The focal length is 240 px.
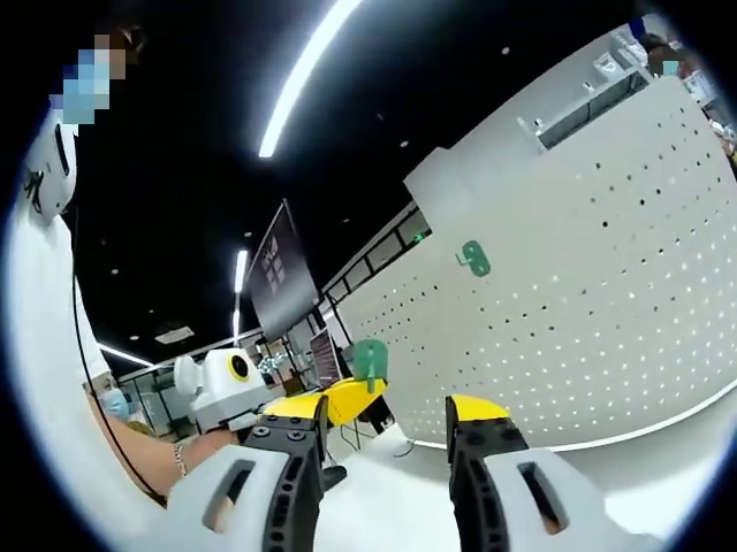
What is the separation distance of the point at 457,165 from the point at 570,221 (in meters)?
2.785

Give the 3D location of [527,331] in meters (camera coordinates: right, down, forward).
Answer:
(0.170, 0.057, 0.247)

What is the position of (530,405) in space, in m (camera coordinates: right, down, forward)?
(0.200, 0.166, 0.256)

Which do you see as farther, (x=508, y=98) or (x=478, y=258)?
(x=508, y=98)

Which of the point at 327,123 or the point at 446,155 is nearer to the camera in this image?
the point at 327,123

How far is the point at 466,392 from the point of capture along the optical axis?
1.093 ft

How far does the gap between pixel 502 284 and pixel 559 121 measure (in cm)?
215.9

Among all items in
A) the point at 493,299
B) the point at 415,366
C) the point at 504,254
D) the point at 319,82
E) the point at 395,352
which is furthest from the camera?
the point at 319,82

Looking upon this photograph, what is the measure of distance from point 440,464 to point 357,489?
0.581ft

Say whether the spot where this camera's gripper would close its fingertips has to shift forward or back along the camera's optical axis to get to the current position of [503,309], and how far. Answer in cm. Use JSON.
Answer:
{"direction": "forward", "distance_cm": 13.8}

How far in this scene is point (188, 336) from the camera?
448.5 cm

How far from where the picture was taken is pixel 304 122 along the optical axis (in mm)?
1768

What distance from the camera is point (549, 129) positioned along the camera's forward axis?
1372 mm

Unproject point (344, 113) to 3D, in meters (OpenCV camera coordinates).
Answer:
(-0.351, -1.574, 1.836)

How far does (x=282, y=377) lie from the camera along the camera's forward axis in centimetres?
462.8

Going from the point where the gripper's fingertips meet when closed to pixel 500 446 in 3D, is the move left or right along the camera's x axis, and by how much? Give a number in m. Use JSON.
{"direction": "right", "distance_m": 0.023}

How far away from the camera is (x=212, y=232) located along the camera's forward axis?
240.6cm

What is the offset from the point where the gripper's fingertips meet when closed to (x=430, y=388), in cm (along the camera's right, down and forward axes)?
(7.0, 12.7, 26.2)

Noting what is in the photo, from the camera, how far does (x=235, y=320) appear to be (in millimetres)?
4875

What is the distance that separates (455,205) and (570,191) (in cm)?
270.7

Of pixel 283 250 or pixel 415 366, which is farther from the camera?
pixel 283 250

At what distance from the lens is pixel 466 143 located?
2.441 meters

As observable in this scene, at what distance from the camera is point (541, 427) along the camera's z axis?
245 millimetres

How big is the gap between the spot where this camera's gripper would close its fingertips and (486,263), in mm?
195

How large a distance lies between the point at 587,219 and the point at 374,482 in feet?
1.812

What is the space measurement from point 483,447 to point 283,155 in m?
2.560

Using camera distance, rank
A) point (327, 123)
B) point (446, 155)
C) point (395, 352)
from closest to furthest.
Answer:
point (395, 352), point (327, 123), point (446, 155)
